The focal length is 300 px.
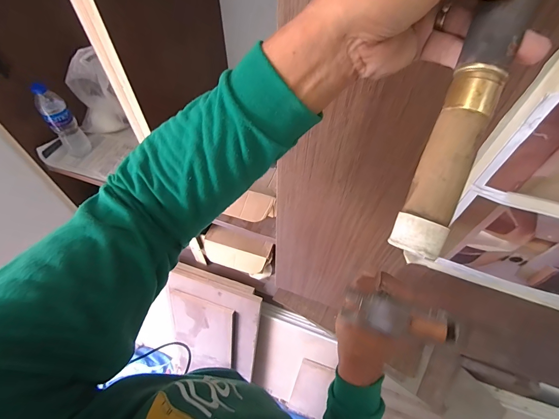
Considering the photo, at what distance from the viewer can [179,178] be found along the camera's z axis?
265 mm

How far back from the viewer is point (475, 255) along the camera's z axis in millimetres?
483

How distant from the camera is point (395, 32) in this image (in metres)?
0.191

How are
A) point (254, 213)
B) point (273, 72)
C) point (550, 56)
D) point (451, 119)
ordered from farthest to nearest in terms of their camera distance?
1. point (254, 213)
2. point (550, 56)
3. point (273, 72)
4. point (451, 119)

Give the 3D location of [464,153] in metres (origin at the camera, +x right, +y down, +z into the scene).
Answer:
(0.118, -0.036, 0.192)

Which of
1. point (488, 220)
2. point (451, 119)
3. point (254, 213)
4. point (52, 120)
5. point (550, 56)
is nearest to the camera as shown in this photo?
point (451, 119)

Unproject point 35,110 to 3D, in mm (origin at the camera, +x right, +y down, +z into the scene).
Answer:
(-614, -250, 756)

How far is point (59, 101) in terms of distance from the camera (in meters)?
0.785

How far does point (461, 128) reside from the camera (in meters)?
0.192

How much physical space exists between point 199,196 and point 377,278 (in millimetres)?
219

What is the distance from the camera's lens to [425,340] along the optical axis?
911 mm

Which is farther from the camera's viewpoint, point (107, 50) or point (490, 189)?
point (107, 50)

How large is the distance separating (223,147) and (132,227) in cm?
10.4

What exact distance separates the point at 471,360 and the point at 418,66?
0.913 m

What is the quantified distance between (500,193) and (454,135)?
9.75 inches

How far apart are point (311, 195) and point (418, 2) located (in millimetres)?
354

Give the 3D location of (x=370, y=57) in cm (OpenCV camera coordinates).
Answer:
(6.3, -10.5, 20.7)

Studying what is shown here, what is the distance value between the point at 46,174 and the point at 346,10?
1020 millimetres

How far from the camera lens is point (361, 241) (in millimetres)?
567

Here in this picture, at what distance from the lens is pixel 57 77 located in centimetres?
74.1

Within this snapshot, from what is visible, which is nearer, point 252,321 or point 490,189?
point 490,189

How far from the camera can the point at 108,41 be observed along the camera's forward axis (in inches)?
17.24
